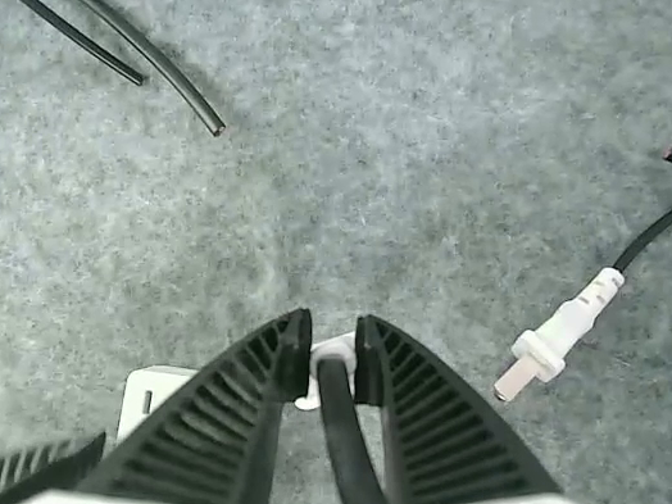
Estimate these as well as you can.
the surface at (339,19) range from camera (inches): 8
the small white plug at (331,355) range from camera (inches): 5
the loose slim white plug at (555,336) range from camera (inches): 7
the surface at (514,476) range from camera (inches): 3
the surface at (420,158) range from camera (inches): 8
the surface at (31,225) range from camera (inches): 9
